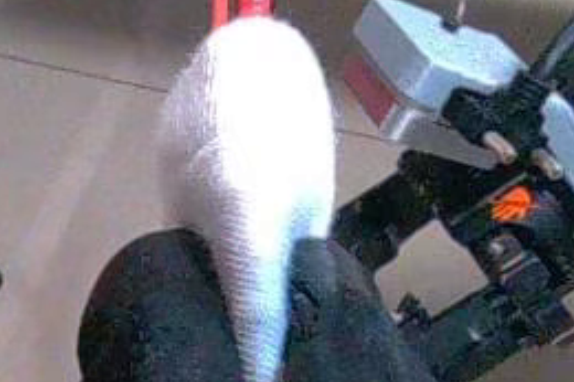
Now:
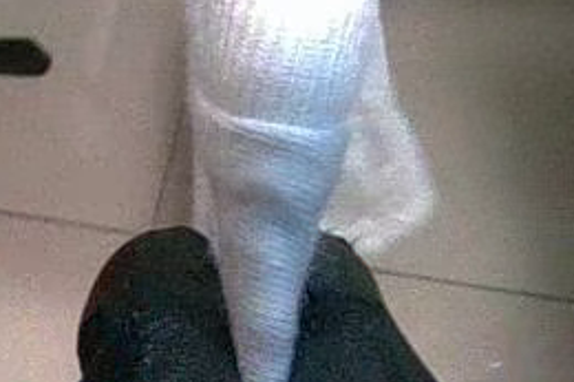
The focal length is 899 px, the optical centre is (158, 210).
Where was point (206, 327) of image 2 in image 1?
on the gripper
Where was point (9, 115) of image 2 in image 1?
out of view
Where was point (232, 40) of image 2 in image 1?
moved
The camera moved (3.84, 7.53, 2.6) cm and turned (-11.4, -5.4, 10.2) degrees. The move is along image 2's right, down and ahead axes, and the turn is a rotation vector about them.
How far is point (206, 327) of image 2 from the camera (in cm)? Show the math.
In image 1: it moves with the camera, so can't triangulate
Estimated depth: about 7.0 cm
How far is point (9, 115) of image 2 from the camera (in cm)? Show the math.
In image 1: out of view, so can't triangulate
Estimated depth: about 107.5 cm
